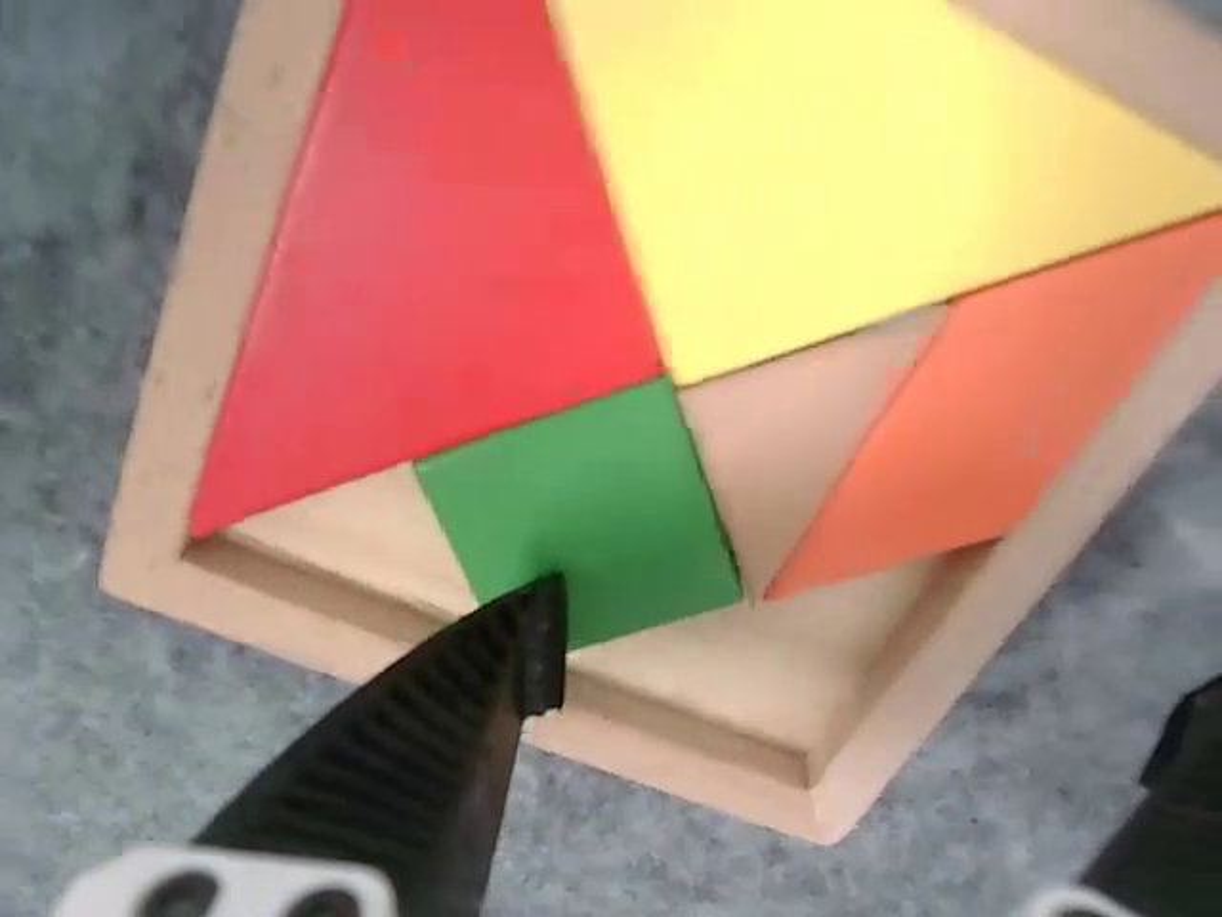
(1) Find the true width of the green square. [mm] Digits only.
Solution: 37
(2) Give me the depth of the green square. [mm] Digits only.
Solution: 120
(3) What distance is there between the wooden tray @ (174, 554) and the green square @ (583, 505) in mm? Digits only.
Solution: 58
